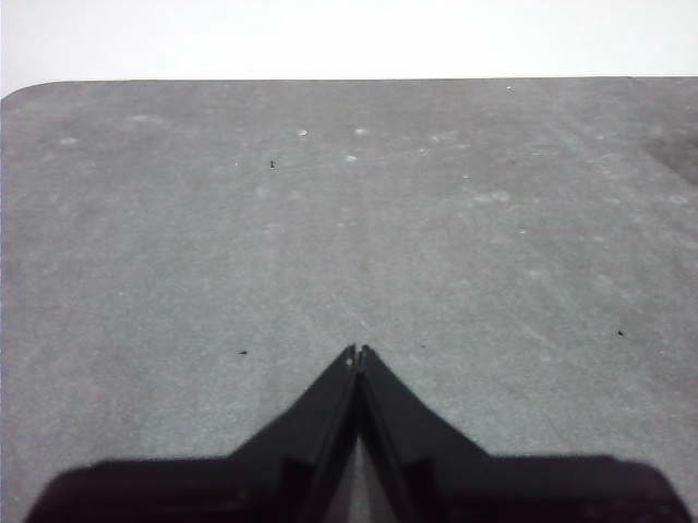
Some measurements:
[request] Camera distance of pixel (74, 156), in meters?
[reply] 0.468 meters or so.
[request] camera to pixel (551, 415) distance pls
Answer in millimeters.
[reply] Roughly 243 millimeters.
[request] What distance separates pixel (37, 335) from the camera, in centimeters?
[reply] Roughly 27.9 centimeters.
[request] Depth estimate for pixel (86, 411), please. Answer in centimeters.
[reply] 23.9 centimeters or so.
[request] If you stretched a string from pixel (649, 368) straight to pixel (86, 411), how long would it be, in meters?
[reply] It comes to 0.290 meters.
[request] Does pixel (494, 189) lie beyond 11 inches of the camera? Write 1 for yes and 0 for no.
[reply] 1
